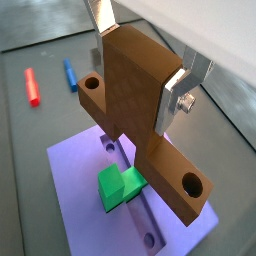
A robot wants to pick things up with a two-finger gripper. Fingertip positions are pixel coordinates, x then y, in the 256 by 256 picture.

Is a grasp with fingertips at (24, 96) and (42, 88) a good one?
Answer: Yes

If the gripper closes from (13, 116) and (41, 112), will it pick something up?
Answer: No

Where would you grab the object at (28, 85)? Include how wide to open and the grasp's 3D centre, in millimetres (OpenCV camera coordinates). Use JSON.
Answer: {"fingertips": [[24, 91], [41, 85]], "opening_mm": 45, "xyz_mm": [-251, -84, 424]}

